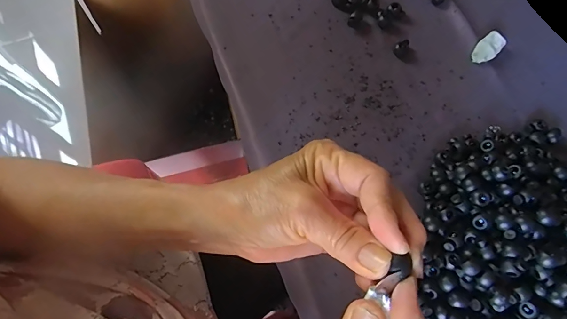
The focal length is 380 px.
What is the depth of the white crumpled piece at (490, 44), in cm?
40.3
